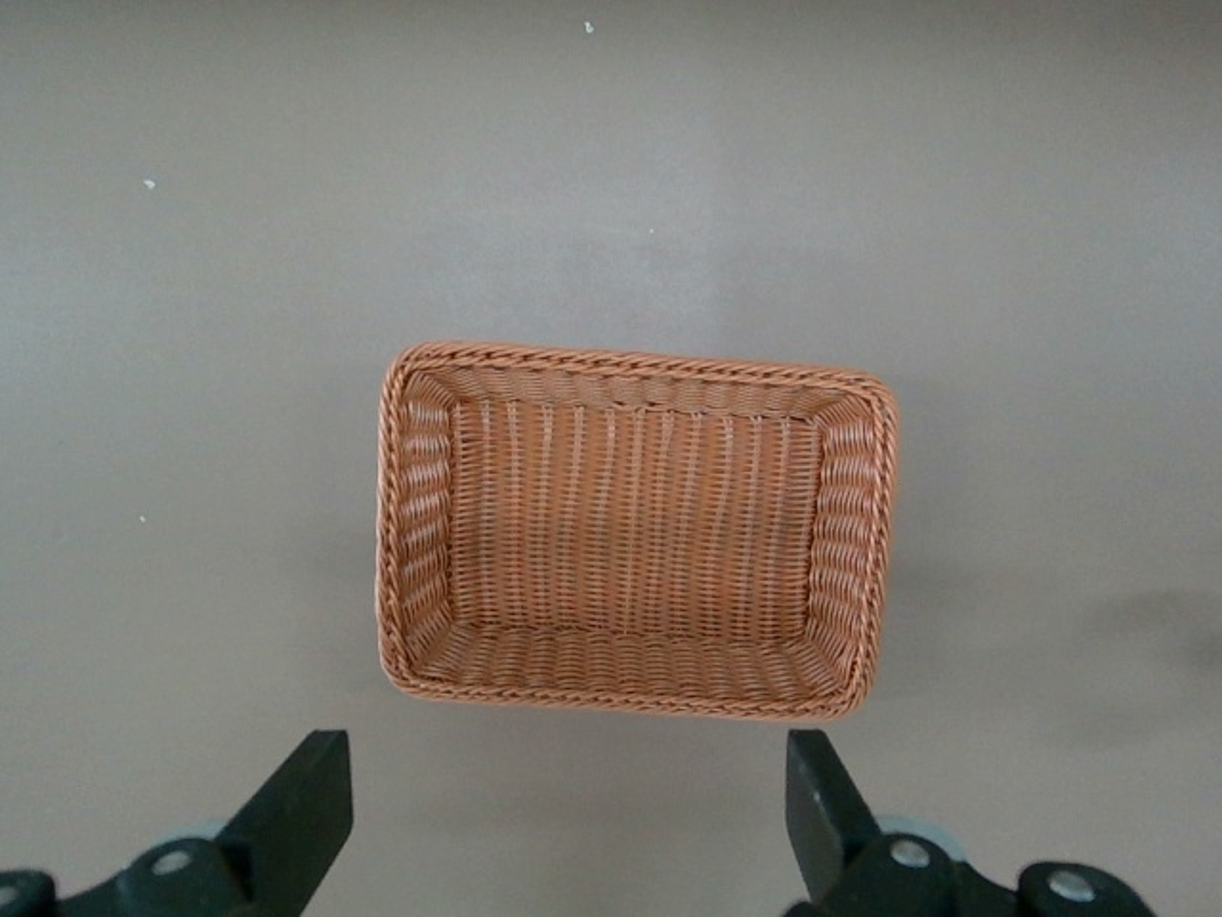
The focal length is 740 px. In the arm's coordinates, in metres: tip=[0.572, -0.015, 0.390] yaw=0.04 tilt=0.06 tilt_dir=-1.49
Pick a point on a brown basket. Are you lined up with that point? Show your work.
Brown basket: at (617, 530)
Where the gripper would land: (602, 475)
Error right in the picture ≈ 0.011 m
Error up in the picture ≈ -0.041 m
Picture right, in the arm's axes = (cos(yaw), sin(yaw)) = (cos(0.04), sin(0.04)) = (0.999, 0.040)
Picture up, in the arm's axes = (-sin(yaw), cos(yaw)) = (-0.040, 0.999)
Move = error right * picture right + error up * picture up = 0.011 * (0.999, 0.040) + (-0.041) * (-0.040, 0.999) = (0.013, -0.041) m
Target = tip + move = (0.572, -0.015) + (0.013, -0.041) = (0.585, -0.056) m
Length of the move = sqrt(0.013^2 + (-0.041)^2) = 0.043 m
Lined up (within 0.02 m)? 0.043 >= 0.02, so no
